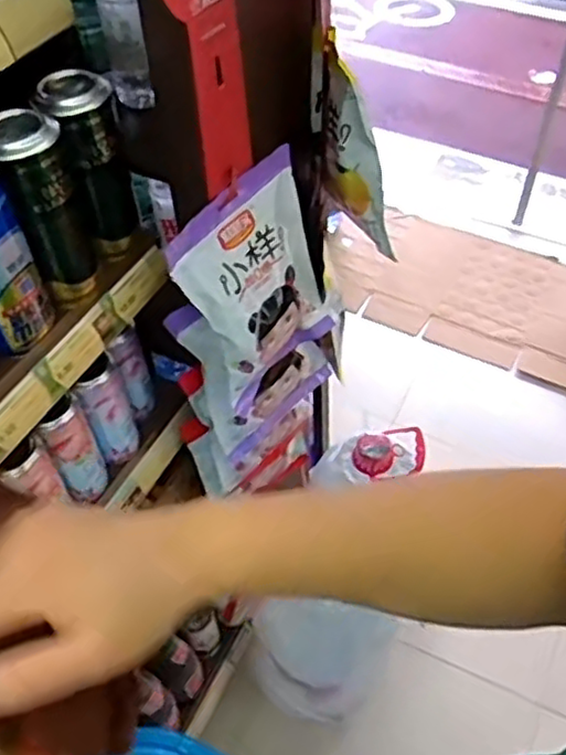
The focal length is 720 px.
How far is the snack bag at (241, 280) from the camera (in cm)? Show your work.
Edge pixels: (285, 145), (241, 416)
Physical span ≈ 28.5 cm
Apparent span = √((285 − 241)² + (416 − 145)²) = 275 px
Distance = focal length × physical span / apparent span = 720 × 28.5 / 275 = 74.6 cm
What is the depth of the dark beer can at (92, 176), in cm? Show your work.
Edge pixels: (47, 75), (126, 252)
Physical span ≈ 17.3 cm
Apparent span = √((126 − 47)² + (252 − 75)²) = 194 px
Distance = focal length × physical span / apparent span = 720 × 17.3 / 194 = 64.2 cm
